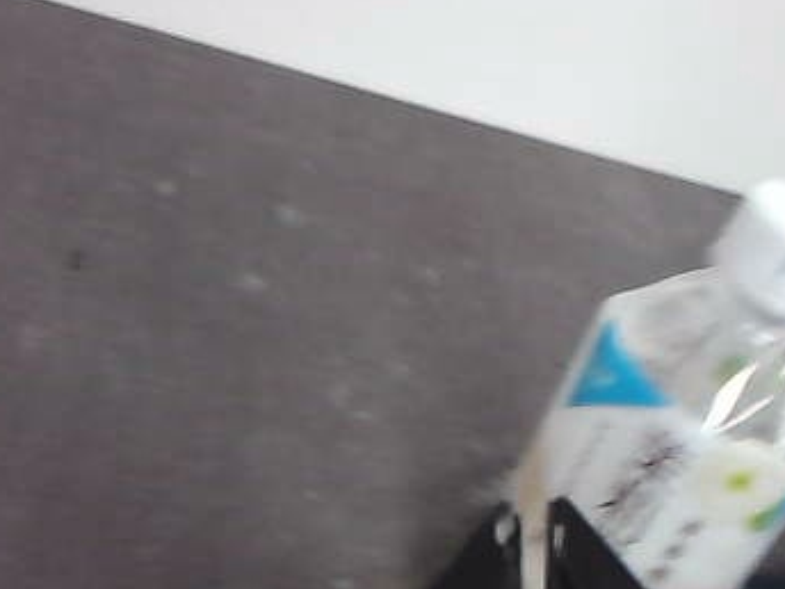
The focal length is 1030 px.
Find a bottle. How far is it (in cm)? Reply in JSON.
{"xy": [692, 425], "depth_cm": 21.9}
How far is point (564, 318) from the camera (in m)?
0.574
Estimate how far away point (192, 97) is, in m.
0.620
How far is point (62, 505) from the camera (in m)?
0.350
